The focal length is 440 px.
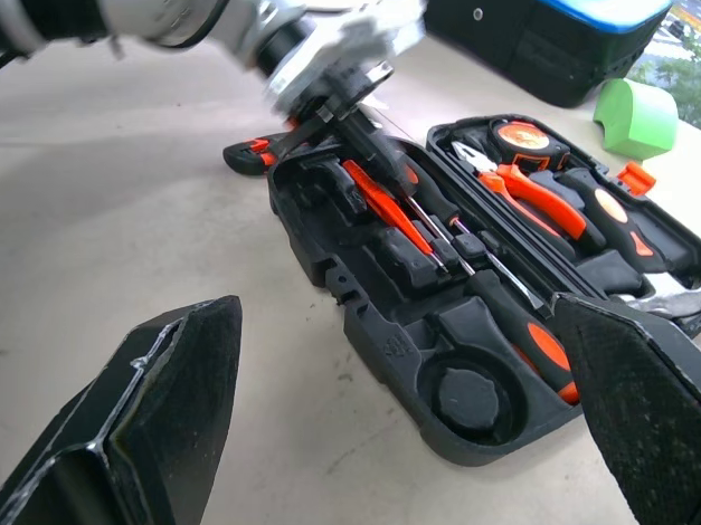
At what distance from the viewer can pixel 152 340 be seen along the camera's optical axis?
0.070 metres

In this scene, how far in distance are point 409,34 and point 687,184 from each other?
0.339m

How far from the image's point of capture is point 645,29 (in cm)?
50.7

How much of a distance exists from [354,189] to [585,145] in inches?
11.14

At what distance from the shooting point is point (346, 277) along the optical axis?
0.263 meters

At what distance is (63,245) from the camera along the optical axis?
0.919 feet

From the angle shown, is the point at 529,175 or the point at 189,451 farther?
the point at 529,175

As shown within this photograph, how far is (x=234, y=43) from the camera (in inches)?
11.29

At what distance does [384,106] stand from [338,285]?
0.260 m

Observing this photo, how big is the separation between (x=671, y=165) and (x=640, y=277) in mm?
213

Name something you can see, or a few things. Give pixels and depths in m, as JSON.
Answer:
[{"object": "slim orange tester screwdriver", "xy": [378, 200], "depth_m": 0.315}]

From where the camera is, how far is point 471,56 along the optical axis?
560 mm

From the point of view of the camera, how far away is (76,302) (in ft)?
0.835

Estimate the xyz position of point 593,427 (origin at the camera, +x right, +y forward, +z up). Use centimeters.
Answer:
(4.8, 8.7, -3.2)

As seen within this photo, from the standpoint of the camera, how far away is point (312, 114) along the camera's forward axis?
0.307m

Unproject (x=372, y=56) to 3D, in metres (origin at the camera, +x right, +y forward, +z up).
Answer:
(0.014, 0.272, 0.127)

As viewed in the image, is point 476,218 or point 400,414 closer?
point 400,414
